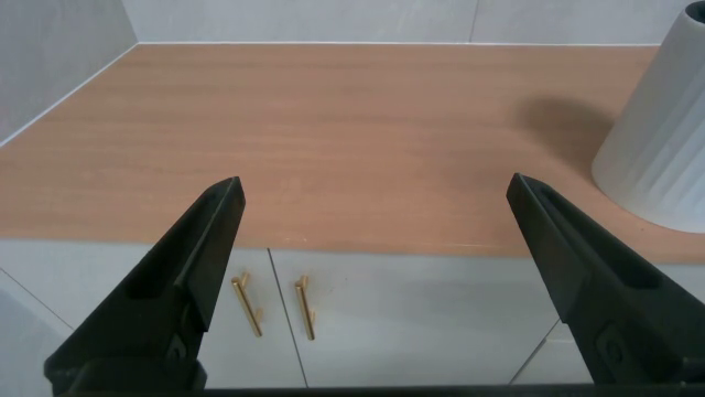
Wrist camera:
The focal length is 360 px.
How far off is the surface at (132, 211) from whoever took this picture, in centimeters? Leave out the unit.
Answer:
44.5
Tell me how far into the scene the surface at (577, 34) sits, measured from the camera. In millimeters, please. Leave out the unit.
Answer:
821
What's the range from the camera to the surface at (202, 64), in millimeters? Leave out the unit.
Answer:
776
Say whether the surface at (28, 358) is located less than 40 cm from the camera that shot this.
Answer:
No.
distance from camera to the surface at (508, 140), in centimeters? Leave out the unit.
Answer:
55.8
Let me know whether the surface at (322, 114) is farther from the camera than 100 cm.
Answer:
No.
